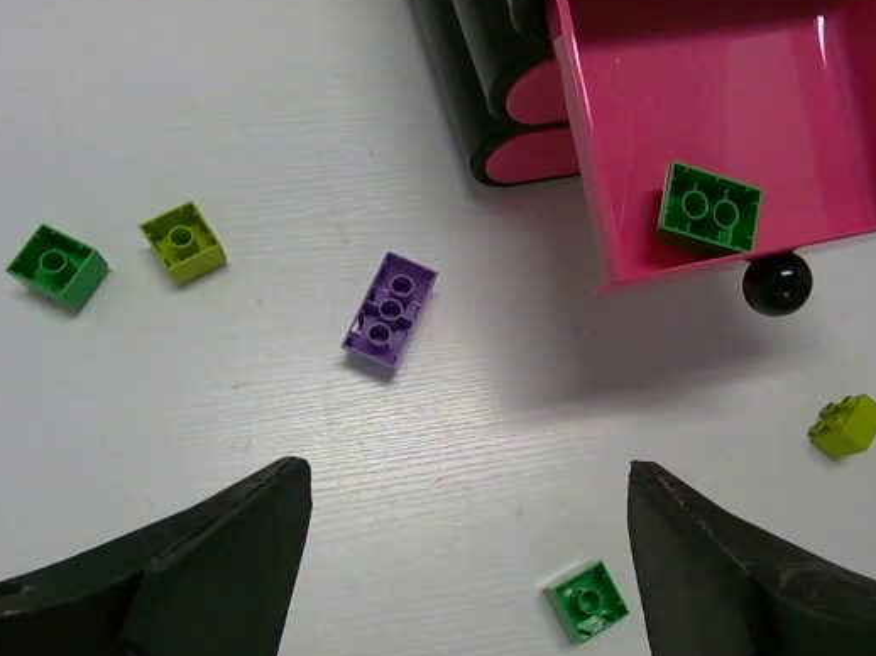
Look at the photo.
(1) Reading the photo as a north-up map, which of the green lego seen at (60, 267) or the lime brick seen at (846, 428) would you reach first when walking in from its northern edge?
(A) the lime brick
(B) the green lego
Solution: (B)
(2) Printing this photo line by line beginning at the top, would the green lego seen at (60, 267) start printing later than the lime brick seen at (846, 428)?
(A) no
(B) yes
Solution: (A)
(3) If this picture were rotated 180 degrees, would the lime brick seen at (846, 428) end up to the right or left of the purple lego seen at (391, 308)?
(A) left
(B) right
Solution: (A)
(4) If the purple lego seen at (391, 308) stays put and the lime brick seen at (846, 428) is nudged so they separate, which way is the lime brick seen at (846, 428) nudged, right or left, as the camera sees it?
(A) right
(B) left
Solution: (A)
